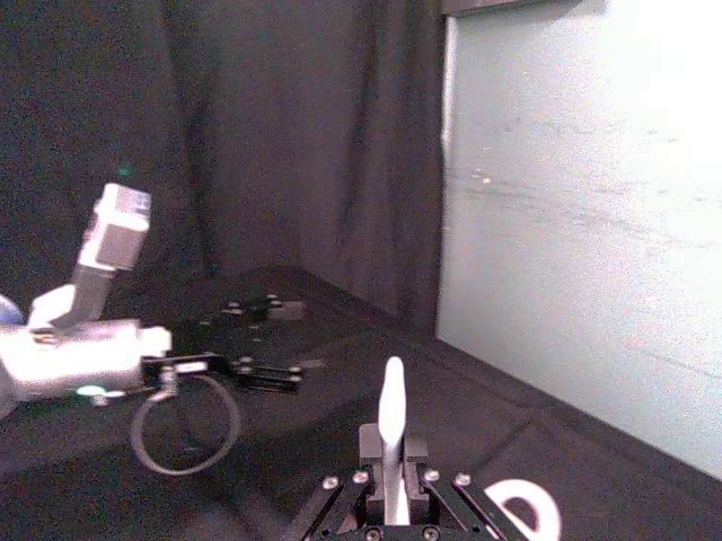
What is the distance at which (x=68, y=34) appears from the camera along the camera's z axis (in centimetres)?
62.6

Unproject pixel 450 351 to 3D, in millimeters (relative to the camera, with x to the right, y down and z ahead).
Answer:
(124, 109, 608)

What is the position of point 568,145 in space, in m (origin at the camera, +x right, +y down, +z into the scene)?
(0.350, -0.212, 0.744)

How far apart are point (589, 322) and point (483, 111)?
44.0cm

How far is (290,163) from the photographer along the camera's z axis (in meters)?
0.87

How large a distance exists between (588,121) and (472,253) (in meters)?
0.34

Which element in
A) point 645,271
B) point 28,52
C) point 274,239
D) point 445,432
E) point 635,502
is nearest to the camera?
point 635,502

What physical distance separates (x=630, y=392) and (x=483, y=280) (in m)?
0.33

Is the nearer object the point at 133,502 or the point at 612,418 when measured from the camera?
the point at 133,502

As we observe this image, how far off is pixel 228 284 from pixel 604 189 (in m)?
0.68

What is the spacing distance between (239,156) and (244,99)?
99 millimetres

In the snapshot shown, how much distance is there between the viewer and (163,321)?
71.6 centimetres

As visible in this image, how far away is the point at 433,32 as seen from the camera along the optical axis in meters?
0.83

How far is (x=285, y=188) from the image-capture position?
887mm

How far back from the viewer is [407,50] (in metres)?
0.84

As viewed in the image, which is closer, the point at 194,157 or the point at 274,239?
the point at 194,157

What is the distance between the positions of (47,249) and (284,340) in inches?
16.58

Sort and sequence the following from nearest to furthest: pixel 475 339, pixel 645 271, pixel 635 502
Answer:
pixel 635 502
pixel 645 271
pixel 475 339

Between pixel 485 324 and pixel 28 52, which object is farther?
pixel 485 324

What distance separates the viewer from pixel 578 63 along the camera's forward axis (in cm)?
70.2

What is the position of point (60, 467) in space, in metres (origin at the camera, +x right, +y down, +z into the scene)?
(-0.286, 0.187, 0.420)

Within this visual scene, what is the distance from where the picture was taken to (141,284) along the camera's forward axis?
79.7cm

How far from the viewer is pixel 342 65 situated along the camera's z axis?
0.83 m
